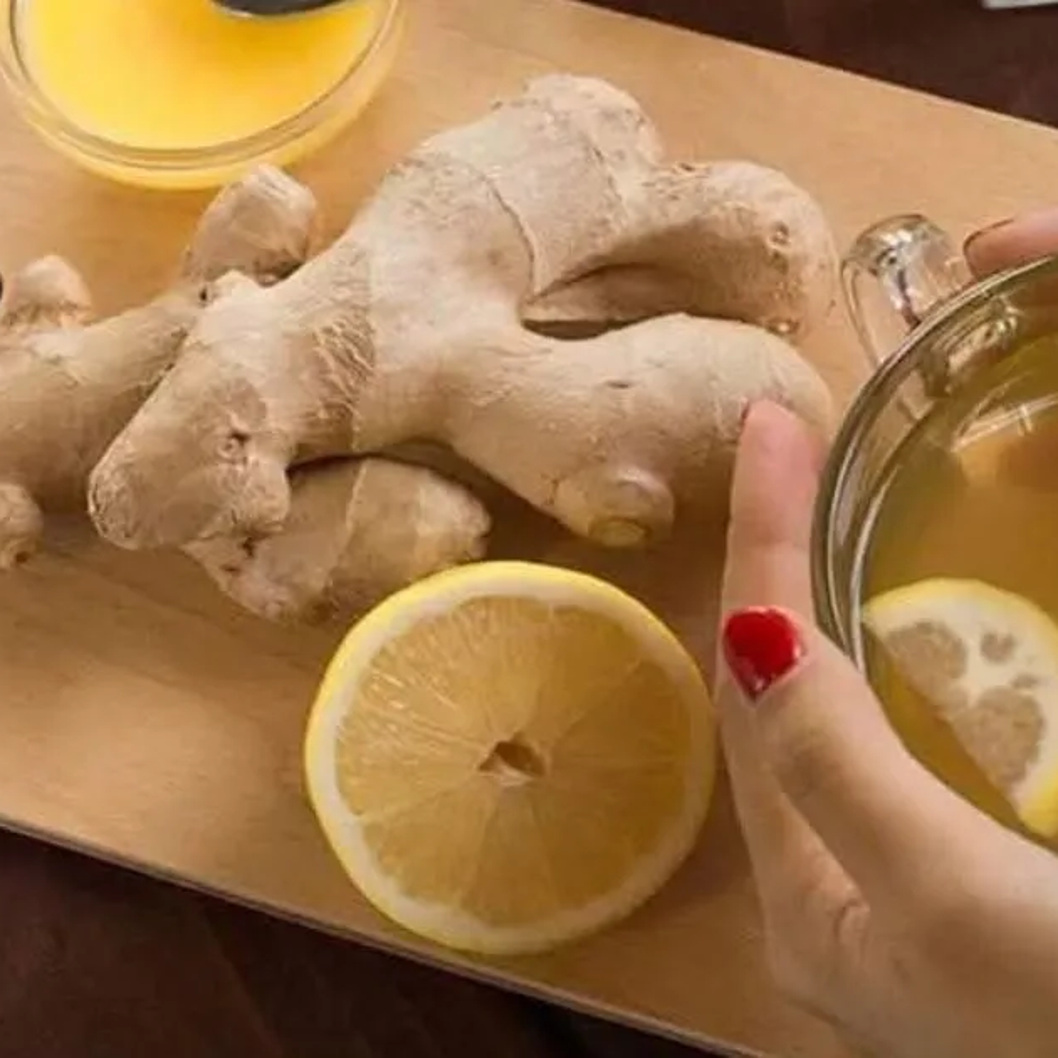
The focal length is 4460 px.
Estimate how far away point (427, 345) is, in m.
0.645
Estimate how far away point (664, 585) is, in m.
0.658
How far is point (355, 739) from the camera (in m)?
0.636
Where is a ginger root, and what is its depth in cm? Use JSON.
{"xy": [482, 350], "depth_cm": 64.7}
